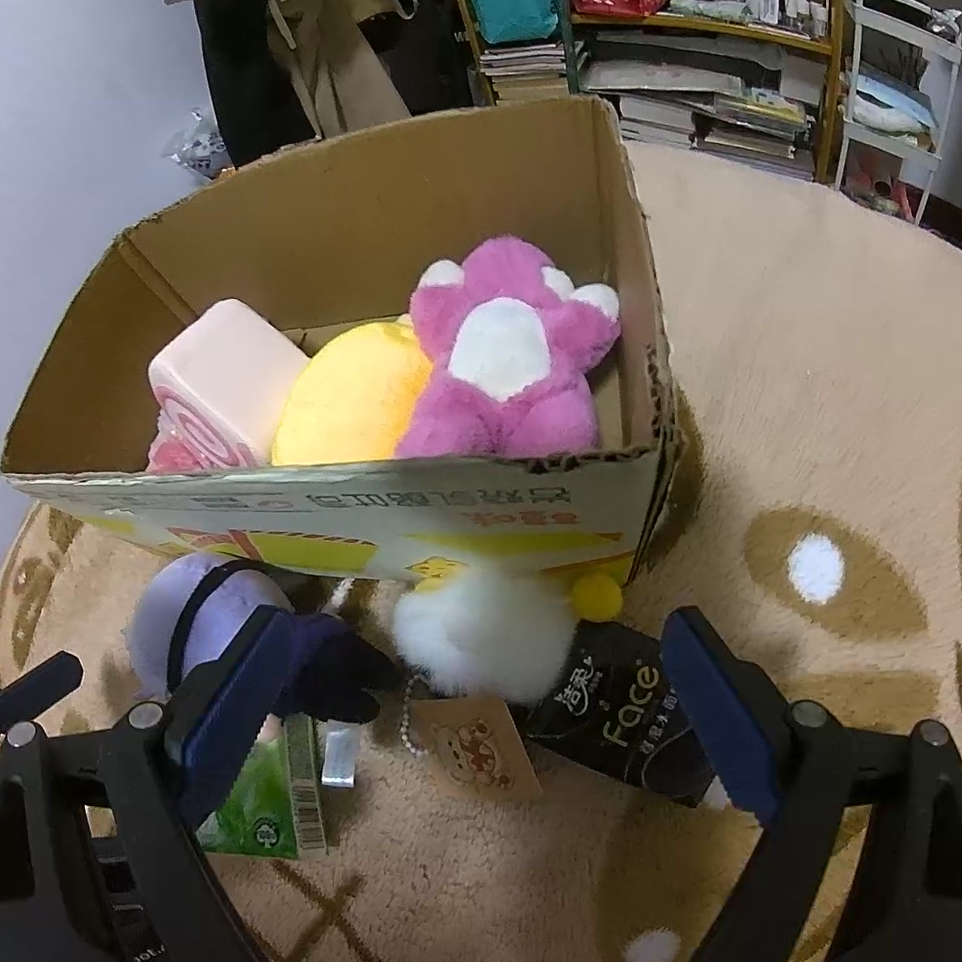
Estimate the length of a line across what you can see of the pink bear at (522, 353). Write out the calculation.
True size ~ 6.6 cm
Edge pixels: (420, 344), (601, 361)
Size in pixels = sqrt((601 - 420)**2 + (361 - 344)**2) = 182 px
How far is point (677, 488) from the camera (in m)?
0.188
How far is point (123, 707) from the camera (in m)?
0.198
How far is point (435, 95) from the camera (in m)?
0.851
